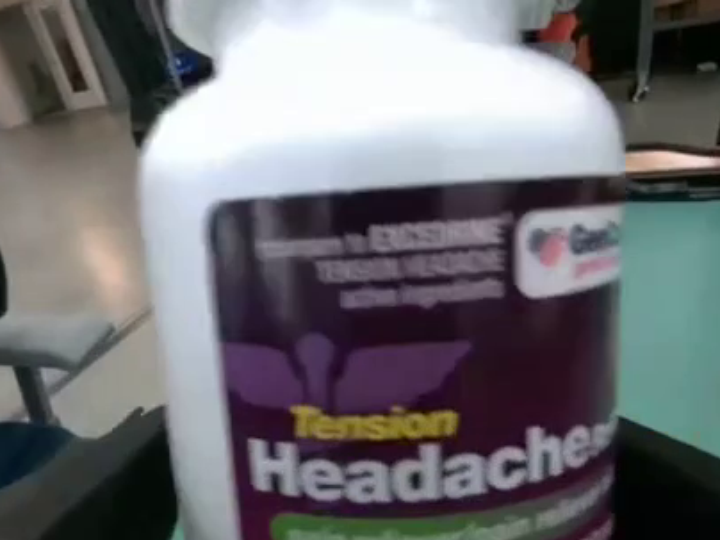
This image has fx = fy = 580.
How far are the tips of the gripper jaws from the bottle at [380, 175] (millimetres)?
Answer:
The bottle at [380, 175] is 59 mm away.
